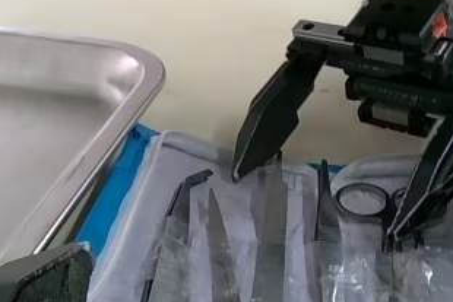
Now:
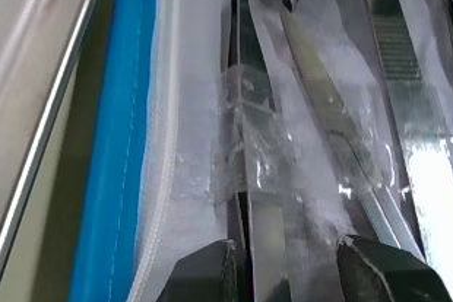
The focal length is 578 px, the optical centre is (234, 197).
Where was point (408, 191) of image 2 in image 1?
[253, 301]
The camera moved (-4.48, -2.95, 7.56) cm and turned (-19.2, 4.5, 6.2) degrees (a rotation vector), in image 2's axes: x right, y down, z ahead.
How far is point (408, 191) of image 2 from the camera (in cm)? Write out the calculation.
Match in image 1: (253, 301)
Lens distortion: small
With the camera's turn undone = (253, 301) rotated by (19.2, -4.5, -6.2) degrees = (208, 106)
Disparity in x = 208 − 408 = -200 px
Pixels from centre = 208 − 234 = -26 px
Depth = (focal length × move right − pixels from centre × move ahead) / disparity = (578 × (-4.48) − (-26) × 7.56) / (-200) = (-2589.44 − (-196.56)) / (-200) = -2392.88 / (-200) = 12.0 cm
